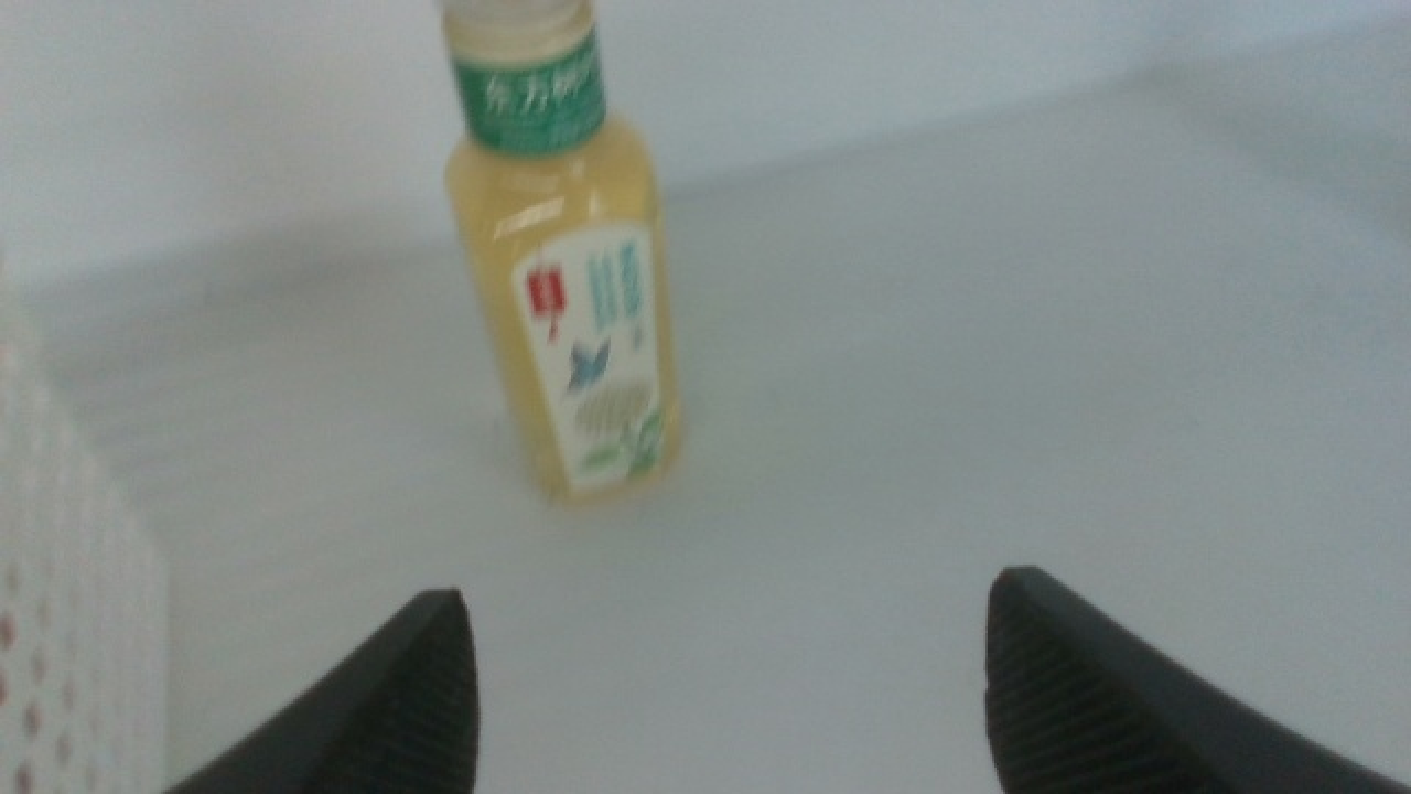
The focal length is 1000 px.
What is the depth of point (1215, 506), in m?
0.370
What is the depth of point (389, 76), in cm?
43.1
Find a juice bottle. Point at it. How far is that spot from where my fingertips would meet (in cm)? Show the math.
Where the fingertips would meet: at (738, 655), depth ~ 11.9 cm
Juice bottle: at (569, 265), depth ~ 29.4 cm
Ahead = object depth - fingertip depth = 29.4 - 11.9 = 17.5 cm
Right of the fingertips ~ -4.4 cm
Down from the fingertips ~ -6.9 cm
Total distance = sqrt(ahead**2 + right**2 + down**2) = sqrt(17.5**2 + (-4.4)**2 + (-6.9)**2) = 19.3 cm
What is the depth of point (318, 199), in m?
0.466
